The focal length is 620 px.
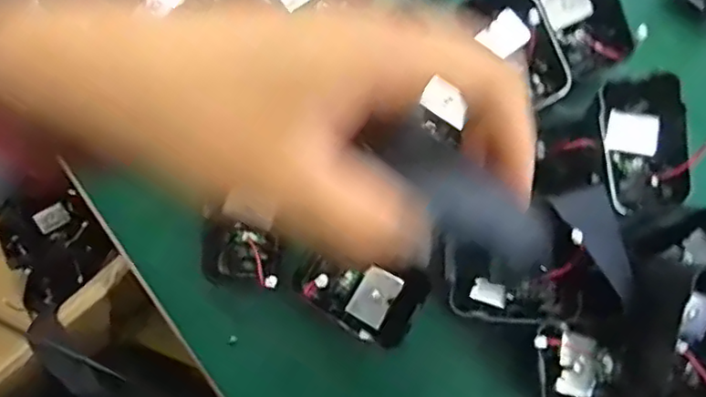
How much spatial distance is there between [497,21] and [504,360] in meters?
0.185

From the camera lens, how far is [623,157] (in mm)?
334

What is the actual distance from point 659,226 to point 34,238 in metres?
0.542

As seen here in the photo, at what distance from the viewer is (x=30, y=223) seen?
1.933ft

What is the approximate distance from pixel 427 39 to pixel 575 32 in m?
0.218

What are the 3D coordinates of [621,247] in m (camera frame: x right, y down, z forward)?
(0.129, 0.023, 0.299)

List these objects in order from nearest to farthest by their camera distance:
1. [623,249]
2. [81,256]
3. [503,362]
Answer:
[623,249]
[503,362]
[81,256]

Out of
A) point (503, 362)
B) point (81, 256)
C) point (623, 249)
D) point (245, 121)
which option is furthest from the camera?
point (81, 256)

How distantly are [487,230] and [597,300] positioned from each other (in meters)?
0.155

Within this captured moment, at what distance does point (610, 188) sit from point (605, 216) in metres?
0.020

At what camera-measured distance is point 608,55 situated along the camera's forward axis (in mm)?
348

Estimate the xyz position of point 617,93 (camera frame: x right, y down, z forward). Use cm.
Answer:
(13.4, -5.3, 31.5)

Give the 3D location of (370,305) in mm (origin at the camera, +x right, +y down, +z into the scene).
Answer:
(9, 54, 316)

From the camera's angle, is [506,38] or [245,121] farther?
[506,38]

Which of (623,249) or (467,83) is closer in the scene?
(467,83)

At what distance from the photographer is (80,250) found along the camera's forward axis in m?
0.576

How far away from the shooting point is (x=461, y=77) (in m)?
0.171

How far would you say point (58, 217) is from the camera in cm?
58.6

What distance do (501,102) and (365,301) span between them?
0.167 meters

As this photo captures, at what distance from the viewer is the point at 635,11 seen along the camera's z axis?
396 millimetres

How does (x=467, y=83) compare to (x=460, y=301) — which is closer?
(x=467, y=83)

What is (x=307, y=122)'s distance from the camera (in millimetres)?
155

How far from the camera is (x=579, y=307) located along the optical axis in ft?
1.013
